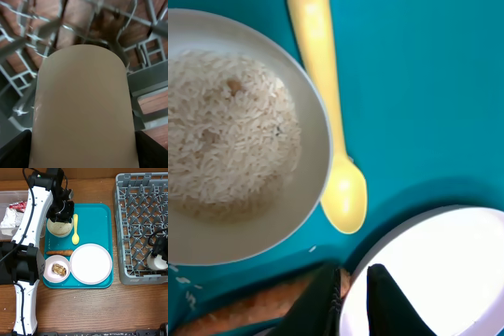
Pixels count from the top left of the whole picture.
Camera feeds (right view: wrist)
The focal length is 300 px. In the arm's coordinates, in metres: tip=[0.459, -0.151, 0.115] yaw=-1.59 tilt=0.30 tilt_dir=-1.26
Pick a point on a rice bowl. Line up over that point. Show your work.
Rice bowl: at (195, 140)
Going straight down, the gripper lands at: (314, 185)
Error right in the image ~ -0.059 m
Error up in the image ~ 0.021 m
Image right, in the arm's axes = (cos(yaw), sin(yaw)) = (cos(-1.59), sin(-1.59)) = (-0.019, -1.000)
Image up, in the arm's axes = (-sin(yaw), cos(yaw)) = (1.000, -0.019)
Move = error right * image right + error up * image up = -0.059 * (-0.019, -1.000) + 0.021 * (1.000, -0.019) = (0.022, 0.059) m
Target = tip + move = (0.459, -0.151) + (0.022, 0.059) = (0.481, -0.092) m
Length of the move = sqrt(0.022**2 + 0.059**2) = 0.063 m
Lined up before moving (within 0.02 m)? 0.063 >= 0.02, so no
